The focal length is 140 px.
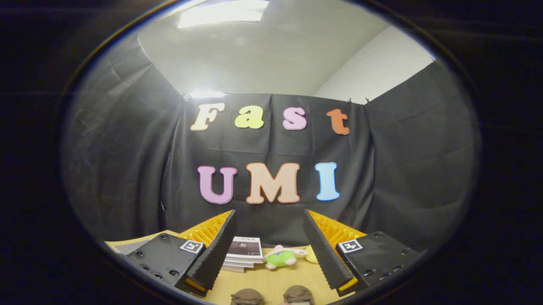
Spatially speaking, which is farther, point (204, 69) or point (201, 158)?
point (204, 69)

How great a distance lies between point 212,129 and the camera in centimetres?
103.0

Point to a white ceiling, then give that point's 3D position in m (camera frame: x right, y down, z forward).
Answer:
[263,55], at (-0.134, -1.439, 1.244)

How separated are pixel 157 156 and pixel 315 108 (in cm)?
139.0

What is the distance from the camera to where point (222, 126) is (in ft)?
3.426

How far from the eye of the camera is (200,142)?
99.2 centimetres

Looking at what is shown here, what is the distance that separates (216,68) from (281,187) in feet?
5.822

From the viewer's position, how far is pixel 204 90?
1540 mm

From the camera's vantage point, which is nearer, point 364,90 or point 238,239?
point 238,239

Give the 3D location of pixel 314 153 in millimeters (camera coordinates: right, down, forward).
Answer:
(296, -40, 1003)

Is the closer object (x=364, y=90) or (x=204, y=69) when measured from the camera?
(x=364, y=90)

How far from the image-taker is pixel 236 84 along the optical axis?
5.558 ft

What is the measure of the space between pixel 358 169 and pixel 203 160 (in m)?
1.175

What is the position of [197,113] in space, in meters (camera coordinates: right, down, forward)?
(-0.701, -0.468, 1.075)

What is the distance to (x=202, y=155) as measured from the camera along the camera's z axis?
3.167 ft

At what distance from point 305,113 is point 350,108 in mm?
486

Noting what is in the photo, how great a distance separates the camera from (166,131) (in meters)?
0.874

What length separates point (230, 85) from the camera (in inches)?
67.04

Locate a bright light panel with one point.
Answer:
(222, 14)
